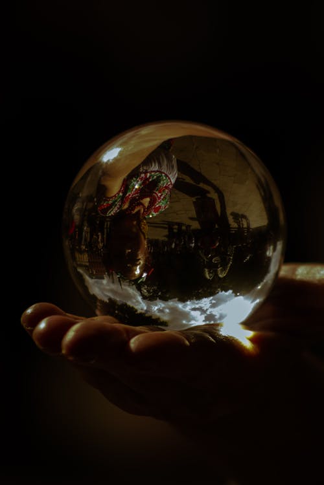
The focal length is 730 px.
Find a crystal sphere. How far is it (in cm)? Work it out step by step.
Pixel: (173, 227)
Opposite edges: (65, 218), (284, 237)
Span in the image = √((284 - 65)² + (237 - 218)²) = 220 px
True span ≈ 8.0 cm
Depth = focal length × true span / span in the image = 730 × 8.0 / 220 = 26.5 cm
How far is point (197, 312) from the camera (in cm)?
27.1
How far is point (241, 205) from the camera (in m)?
0.265
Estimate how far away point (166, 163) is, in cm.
26.2
